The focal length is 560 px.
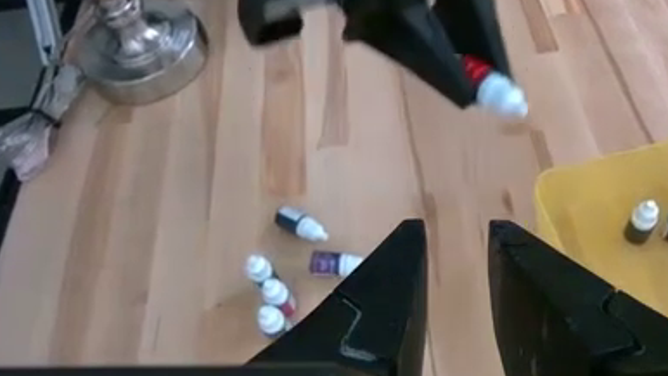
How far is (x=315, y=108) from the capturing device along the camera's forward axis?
0.562m

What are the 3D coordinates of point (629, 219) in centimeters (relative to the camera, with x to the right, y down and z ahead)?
(24.3, 2.6, 43.6)

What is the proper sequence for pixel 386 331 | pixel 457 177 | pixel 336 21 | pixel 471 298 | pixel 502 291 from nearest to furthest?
pixel 386 331 → pixel 502 291 → pixel 471 298 → pixel 457 177 → pixel 336 21

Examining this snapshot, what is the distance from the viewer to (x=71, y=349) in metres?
0.476

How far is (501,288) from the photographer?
0.098 m

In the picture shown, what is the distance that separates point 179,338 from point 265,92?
0.252m

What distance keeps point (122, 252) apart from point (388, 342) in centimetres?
49.0

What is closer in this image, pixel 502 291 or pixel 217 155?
pixel 502 291

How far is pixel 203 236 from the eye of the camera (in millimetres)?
508

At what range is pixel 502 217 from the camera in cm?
46.1

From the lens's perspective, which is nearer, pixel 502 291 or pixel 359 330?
pixel 359 330

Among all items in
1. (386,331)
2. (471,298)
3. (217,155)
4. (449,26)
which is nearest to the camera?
(386,331)

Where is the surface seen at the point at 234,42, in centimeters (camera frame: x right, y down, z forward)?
(-10.8, -16.2, 63.6)

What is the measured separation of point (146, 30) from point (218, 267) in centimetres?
26.7

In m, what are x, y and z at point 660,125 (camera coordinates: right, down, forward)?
(0.298, -0.056, 0.475)

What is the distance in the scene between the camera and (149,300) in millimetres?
486

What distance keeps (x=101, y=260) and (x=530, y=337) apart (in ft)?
1.600

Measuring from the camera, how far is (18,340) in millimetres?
489

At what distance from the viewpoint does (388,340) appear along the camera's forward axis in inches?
2.49

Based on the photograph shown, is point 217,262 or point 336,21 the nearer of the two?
point 217,262

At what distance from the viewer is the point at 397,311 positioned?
70 mm

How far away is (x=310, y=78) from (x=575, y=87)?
26.7cm

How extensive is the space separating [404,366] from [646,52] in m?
0.574
